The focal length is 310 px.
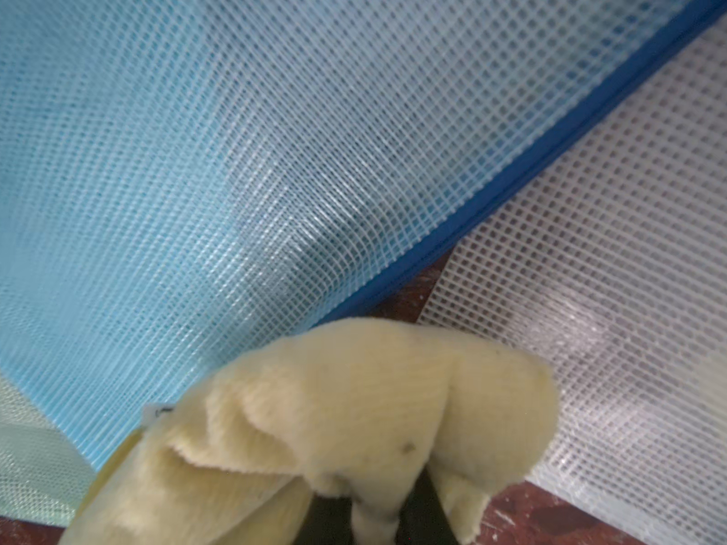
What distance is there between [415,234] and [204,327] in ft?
0.30

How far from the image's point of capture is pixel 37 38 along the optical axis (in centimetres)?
10.4

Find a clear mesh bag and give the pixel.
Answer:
[650,260]

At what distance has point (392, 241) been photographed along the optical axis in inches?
3.96

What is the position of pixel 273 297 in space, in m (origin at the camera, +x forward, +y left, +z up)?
(0.115, 0.033, -0.008)

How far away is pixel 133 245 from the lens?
0.12 metres

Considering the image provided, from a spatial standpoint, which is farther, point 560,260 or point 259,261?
point 259,261

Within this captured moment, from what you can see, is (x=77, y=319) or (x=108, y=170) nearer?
(x=108, y=170)

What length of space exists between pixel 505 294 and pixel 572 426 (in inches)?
2.10

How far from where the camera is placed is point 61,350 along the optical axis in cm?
14.5

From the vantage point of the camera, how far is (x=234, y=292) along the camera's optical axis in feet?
0.39

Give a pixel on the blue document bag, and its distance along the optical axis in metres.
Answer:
[180,164], 0.106 metres

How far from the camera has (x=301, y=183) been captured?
100mm

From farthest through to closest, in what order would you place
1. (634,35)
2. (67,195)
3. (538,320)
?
(67,195), (538,320), (634,35)

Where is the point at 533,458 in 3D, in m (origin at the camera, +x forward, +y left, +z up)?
(0.084, -0.047, -0.048)

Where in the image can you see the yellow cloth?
(344,414)

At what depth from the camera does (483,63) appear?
3.15 inches

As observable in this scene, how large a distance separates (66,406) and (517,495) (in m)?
0.22

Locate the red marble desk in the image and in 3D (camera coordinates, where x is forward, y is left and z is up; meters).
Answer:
(537, 518), at (0.125, -0.072, -0.095)

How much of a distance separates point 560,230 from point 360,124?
0.07m

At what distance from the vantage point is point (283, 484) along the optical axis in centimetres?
8.1
